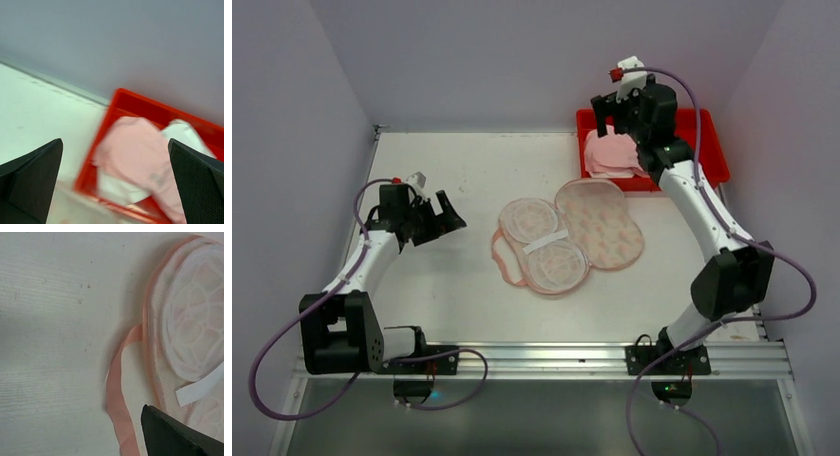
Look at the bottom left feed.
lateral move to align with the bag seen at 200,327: right: 15 cm
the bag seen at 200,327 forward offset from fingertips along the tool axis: 16 cm
